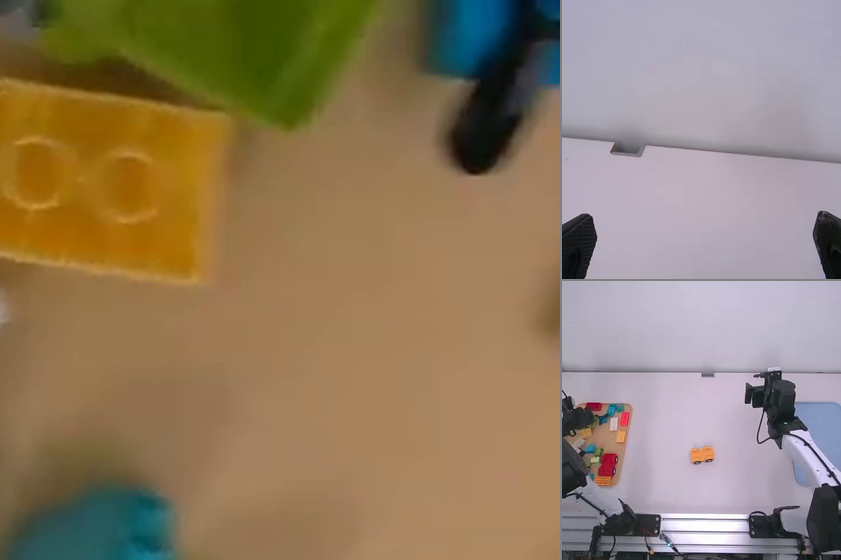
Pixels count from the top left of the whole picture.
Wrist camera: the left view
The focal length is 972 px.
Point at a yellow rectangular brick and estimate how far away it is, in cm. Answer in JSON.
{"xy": [85, 179], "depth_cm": 17.7}
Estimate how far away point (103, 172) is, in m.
0.18
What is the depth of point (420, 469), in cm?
20.7
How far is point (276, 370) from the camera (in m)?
0.20
